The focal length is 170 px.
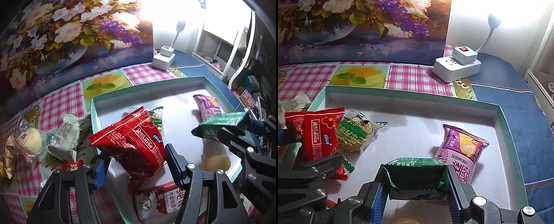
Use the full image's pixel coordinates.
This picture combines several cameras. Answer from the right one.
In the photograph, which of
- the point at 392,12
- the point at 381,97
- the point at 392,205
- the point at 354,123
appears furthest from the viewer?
the point at 392,12

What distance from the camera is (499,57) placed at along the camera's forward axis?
1.565ft

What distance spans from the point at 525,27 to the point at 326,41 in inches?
21.76

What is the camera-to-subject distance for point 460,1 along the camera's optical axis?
0.373 metres

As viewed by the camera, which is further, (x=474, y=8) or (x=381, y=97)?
(x=474, y=8)

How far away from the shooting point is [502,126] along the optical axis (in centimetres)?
24.1

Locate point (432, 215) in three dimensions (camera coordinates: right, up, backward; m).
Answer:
(0.018, -0.113, -0.160)

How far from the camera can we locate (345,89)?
0.250 m

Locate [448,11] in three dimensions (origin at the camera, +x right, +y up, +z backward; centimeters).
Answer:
(6.8, 21.3, -30.9)

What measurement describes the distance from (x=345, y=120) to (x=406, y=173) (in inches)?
5.61

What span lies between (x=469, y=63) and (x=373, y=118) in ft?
0.779

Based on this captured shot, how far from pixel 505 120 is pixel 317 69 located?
389 millimetres

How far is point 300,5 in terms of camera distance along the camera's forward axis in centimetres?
27.1

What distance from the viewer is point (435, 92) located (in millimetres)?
308

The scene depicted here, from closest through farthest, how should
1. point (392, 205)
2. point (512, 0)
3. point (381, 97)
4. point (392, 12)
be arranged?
point (392, 205) → point (381, 97) → point (392, 12) → point (512, 0)

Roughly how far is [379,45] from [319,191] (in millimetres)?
323

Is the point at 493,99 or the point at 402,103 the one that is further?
the point at 493,99

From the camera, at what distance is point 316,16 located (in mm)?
293

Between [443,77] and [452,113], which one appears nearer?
[452,113]

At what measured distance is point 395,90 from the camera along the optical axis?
0.253 m

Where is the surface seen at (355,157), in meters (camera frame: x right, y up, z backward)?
(-0.076, -0.057, -0.198)

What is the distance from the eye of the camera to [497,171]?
0.206 m

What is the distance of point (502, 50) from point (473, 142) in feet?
1.347
